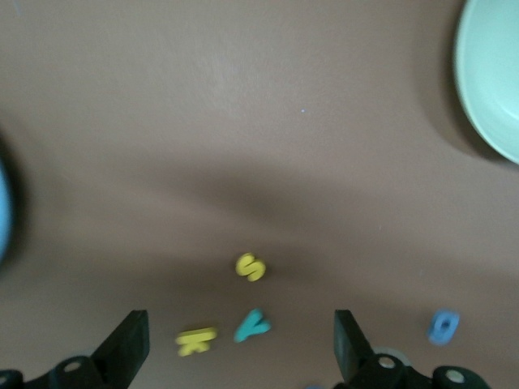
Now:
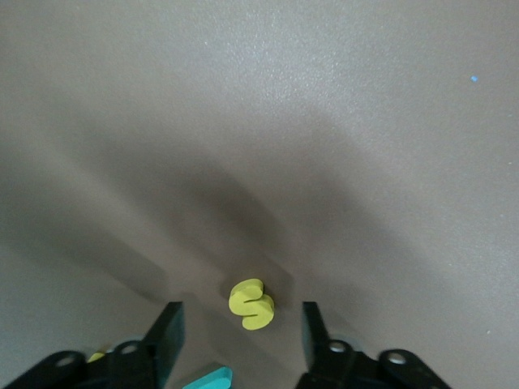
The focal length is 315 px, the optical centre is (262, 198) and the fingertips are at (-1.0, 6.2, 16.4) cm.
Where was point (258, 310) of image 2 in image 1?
[255, 268]
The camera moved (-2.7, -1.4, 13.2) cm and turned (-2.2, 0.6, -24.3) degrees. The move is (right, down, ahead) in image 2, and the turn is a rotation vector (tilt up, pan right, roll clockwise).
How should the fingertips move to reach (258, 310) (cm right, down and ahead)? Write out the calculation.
In image 1: (255, 268)
Lens distortion: small
Without the rotation = (255, 268) rotated by (2.2, -0.6, 24.3) degrees = (226, 246)
Shift in y = 246 - 310 = -64 px
Pixels from centre = 246 - 198 = 48 px
Depth = (focal length × move down - pixels from centre × move ahead) / shift = (315 × (-1.4) - 48 × 13.2) / (-64) = (-441 - 633.6) / (-64) = -1074.6 / (-64) = 16.8 cm
Right of the camera = (x - centre x) × depth / focal length = (258 - 262) × 16.8 / 315 = -0.2 cm
Down from the camera = (y - centre y) × depth / focal length = (310 - 198) × 16.8 / 315 = 6.0 cm
Offset = (right, down, depth) - fingertips = (-0.2, 6.0, 16.8) - (-1.0, 6.2, 16.4) = (0.8, -0.2, 0.4) cm
Between the fingers? yes
